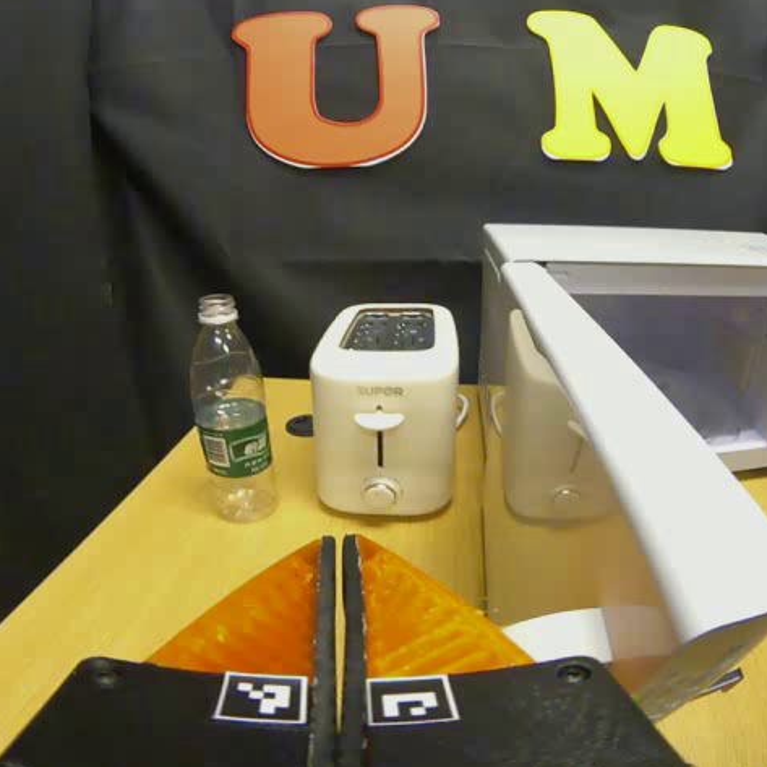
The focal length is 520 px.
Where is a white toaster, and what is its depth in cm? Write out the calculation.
Position in the image: (385, 367)
Endpoints: (313, 409), (459, 409)
Size in pixels = 459 − 313 = 146 px
Real size ≈ 11.1 cm
Depth = focal length × real size / size in pixels = 520 × 11.1 / 146 = 39.5 cm
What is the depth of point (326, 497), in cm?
41.9
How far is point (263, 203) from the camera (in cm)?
71.4
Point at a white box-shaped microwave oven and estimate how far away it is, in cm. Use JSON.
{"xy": [745, 367], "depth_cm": 43.9}
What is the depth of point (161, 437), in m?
0.824
